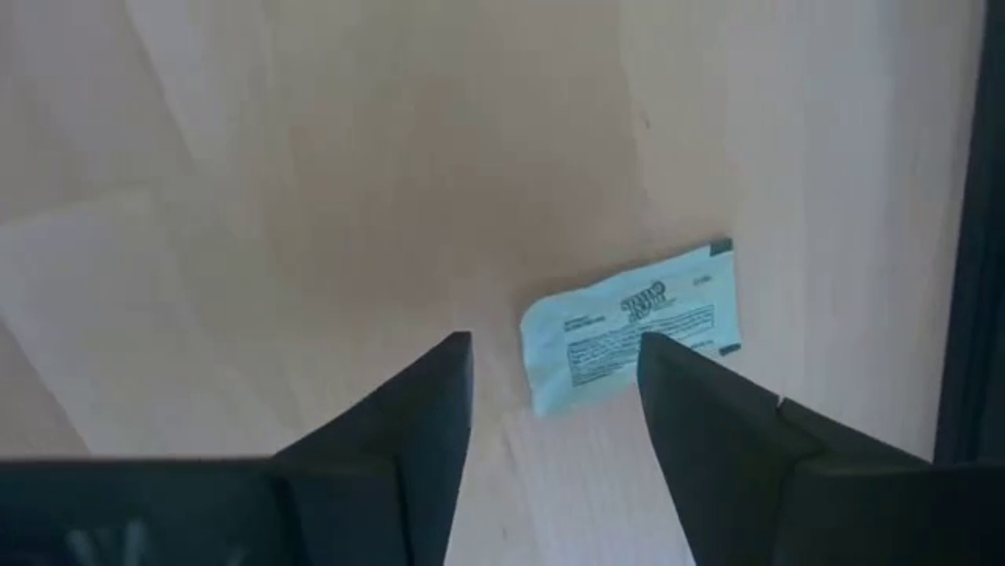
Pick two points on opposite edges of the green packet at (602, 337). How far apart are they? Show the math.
Physical size ~ 6.3 cm
Edges: (525, 363), (735, 293)
Apparent size = sqrt((735 - 525)**2 + (363 - 293)**2) = 221 px
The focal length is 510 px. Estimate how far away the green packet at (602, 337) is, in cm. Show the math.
Depth = focal length * physical size / apparent size = 510 * 6.3 / 221 = 14.5 cm
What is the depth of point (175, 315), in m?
0.110
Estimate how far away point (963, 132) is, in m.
0.145
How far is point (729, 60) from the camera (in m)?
0.122
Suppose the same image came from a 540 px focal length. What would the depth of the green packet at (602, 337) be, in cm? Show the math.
Depth = focal length * physical size / apparent size = 540 * 6.3 / 221 = 15.4 cm
